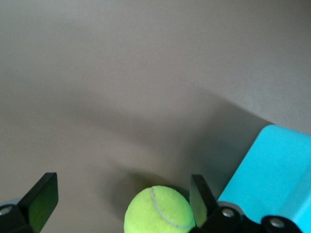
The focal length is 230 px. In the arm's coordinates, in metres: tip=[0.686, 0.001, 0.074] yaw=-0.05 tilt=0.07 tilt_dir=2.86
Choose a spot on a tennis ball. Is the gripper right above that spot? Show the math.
Tennis ball: at (159, 211)
Spot straight below the gripper: (134, 145)
Gap right in the image ~ 0.024 m
Gap up in the image ~ -0.037 m
Image right, in the arm's axes = (cos(yaw), sin(yaw)) = (cos(-0.05), sin(-0.05)) = (0.999, -0.050)
Image up, in the arm's axes = (-sin(yaw), cos(yaw)) = (0.050, 0.999)
Move = gap right * image right + gap up * image up = 0.024 * (0.999, -0.050) + (-0.037) * (0.050, 0.999) = (0.022, -0.038) m
Goal = tip + move = (0.686, 0.001) + (0.022, -0.038) = (0.708, -0.037) m
Distance to move = sqrt(0.022**2 + (-0.038)**2) = 0.044 m
Lined up (within 0.02 m)? 0.044 >= 0.02, so no
